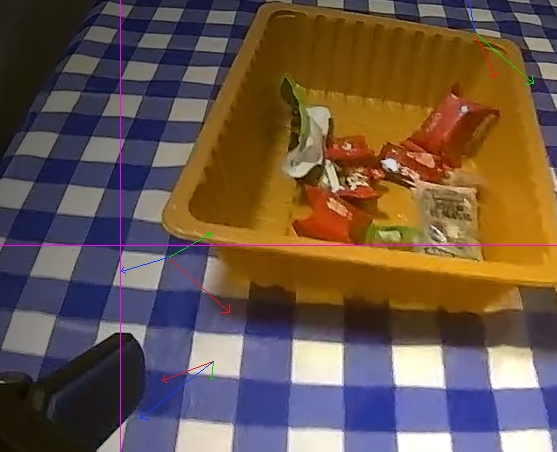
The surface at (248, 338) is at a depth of 358 mm.
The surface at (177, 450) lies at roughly 307 mm from the camera.
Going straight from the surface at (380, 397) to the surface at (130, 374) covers 231 mm.
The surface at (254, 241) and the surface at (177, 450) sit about 113 mm from each other.
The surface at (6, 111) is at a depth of 1090 mm.
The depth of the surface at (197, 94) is 528 mm.
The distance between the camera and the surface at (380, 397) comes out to 332 mm.
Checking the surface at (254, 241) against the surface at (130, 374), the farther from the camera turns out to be the surface at (254, 241).
